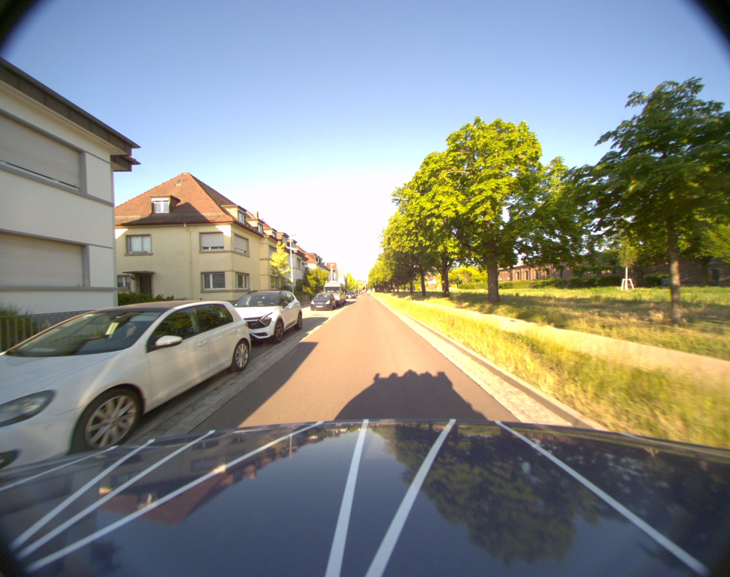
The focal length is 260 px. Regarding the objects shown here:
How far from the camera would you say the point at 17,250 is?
22.5 ft

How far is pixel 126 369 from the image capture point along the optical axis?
2.88 m

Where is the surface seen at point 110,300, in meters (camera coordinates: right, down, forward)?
(-9.16, 0.33, 9.18)

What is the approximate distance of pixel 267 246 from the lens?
970 inches

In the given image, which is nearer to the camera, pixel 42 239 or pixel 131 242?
pixel 42 239

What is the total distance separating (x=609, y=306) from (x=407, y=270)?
35241 millimetres

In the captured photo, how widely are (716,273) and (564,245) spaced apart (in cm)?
4024

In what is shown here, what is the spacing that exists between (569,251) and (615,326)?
8.14 metres

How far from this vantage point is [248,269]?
22.0 m

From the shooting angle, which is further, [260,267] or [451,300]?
[260,267]

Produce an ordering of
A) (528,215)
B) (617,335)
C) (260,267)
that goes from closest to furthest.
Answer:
1. (617,335)
2. (528,215)
3. (260,267)

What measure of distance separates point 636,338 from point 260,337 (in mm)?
9223

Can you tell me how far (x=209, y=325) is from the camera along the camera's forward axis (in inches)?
178

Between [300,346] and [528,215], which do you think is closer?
[300,346]

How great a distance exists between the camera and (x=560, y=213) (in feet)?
36.4

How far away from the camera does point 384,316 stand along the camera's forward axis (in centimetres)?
1450

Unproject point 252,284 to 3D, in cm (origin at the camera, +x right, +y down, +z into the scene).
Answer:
(-1012, -60, 2281)

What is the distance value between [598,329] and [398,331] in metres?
5.56

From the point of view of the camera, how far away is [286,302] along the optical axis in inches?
369

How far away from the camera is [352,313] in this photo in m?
18.6

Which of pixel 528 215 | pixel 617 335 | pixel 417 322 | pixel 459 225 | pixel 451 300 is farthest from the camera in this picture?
pixel 451 300

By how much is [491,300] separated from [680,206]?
995 centimetres

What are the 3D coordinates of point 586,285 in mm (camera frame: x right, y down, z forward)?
(26821, -692, 31299)
